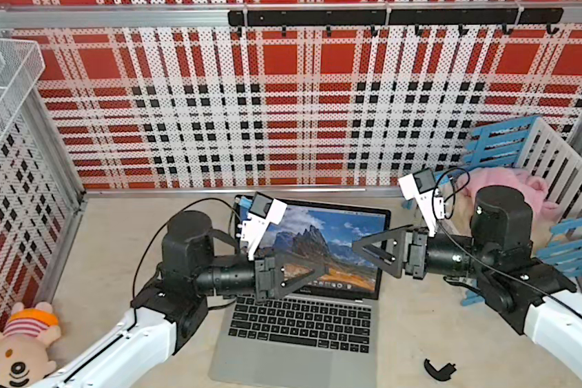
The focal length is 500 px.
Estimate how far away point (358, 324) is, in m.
0.996
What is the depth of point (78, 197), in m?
1.261
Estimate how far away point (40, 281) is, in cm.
112.9
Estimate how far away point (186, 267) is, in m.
0.625
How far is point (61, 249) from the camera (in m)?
1.187
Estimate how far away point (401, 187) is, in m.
0.690
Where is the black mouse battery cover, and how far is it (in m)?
(443, 373), 0.937 m
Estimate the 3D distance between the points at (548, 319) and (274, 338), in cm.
54.7
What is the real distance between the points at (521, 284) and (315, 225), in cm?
45.3
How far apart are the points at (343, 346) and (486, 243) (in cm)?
41.6
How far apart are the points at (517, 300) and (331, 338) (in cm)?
45.2
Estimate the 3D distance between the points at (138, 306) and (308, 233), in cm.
43.7
